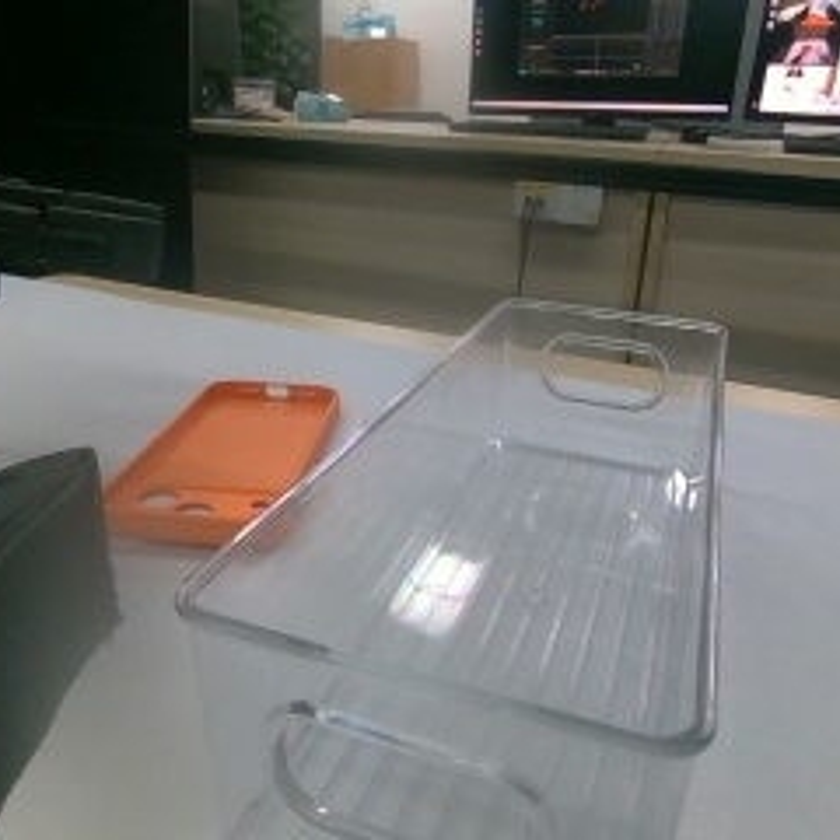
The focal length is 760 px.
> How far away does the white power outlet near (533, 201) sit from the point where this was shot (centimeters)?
149.1
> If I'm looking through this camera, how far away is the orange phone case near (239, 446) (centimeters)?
37.4
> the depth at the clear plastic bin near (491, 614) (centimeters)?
26.1
